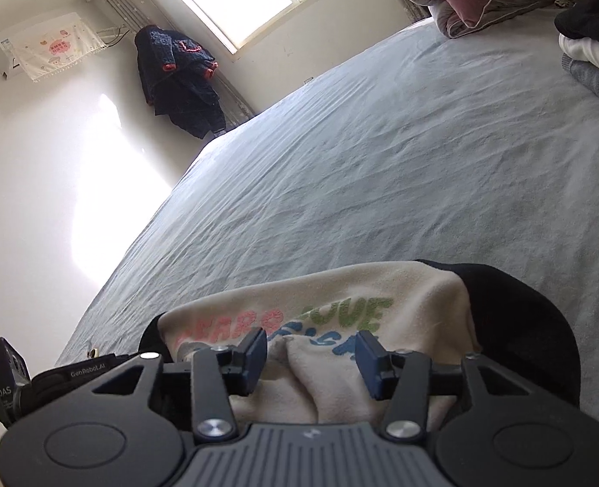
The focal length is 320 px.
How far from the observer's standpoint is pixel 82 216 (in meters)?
1.682

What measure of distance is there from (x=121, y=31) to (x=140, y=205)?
5.611 feet

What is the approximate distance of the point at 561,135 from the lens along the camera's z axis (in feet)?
0.760

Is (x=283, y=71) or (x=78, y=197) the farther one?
(x=283, y=71)

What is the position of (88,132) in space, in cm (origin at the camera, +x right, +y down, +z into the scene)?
(-149.4, -79.8, 182.1)

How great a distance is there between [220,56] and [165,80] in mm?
531

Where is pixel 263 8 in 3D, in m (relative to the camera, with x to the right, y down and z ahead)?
(-0.307, -1.900, 2.088)

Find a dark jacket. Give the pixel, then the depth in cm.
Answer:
(181, 78), 216.4 cm

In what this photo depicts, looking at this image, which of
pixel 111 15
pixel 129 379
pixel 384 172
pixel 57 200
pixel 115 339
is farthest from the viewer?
pixel 111 15

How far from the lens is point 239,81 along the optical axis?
98.45 inches

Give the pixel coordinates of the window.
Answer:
(237,1)

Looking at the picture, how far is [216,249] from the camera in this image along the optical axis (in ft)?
1.920

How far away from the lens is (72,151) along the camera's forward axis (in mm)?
1701

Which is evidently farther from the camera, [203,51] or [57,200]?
[203,51]

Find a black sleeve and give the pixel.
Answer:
[518, 317]

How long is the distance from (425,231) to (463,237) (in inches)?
1.65

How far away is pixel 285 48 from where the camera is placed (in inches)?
87.58

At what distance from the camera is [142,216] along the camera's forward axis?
6.723ft

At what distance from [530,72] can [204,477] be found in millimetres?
533

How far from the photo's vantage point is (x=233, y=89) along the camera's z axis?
253.4cm
